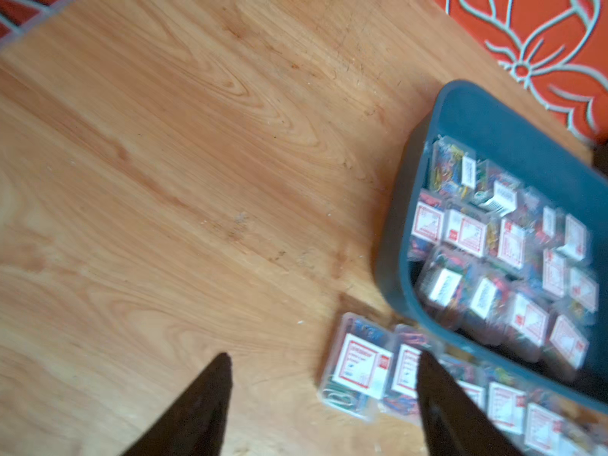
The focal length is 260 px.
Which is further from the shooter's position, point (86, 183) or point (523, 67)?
point (523, 67)

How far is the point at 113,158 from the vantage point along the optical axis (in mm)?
223

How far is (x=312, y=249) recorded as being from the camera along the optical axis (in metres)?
0.251

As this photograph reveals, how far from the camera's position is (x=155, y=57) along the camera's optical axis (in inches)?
9.76

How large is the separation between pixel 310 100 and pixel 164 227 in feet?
0.627

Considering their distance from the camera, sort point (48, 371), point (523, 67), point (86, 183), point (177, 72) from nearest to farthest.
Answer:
1. point (48, 371)
2. point (86, 183)
3. point (177, 72)
4. point (523, 67)

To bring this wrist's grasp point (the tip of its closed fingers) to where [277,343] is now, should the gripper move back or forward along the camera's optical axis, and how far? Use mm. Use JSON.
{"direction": "forward", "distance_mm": 130}

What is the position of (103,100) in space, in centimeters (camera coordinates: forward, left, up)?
(22.9, 17.1, 10.3)

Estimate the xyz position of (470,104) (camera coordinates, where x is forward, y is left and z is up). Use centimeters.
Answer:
(26.5, -18.4, 12.8)

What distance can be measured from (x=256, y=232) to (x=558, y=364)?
0.357 metres

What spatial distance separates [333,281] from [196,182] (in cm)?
15.3

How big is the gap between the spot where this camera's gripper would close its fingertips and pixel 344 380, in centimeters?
13.3

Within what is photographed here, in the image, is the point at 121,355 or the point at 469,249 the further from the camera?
the point at 469,249

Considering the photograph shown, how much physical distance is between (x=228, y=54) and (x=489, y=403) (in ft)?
1.365

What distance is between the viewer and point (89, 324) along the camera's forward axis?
0.198 m

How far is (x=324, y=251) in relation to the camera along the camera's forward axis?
253mm

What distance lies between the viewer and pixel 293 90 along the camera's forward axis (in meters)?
0.280

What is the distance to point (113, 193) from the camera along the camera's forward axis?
0.715 feet

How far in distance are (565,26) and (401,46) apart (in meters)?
0.264

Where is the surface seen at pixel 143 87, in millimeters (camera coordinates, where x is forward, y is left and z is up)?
(240, 144, 119)

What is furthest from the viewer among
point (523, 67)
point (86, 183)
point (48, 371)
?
point (523, 67)

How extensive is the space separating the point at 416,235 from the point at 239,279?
174mm

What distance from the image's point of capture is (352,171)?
0.917ft

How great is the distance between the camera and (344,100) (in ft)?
0.968

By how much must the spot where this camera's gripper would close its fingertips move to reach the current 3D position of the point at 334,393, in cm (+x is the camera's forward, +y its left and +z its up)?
(11.2, -1.8, -7.7)

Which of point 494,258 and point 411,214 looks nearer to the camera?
point 411,214

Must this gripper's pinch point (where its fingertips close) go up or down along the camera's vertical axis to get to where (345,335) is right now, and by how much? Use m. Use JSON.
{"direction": "down", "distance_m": 0.038}
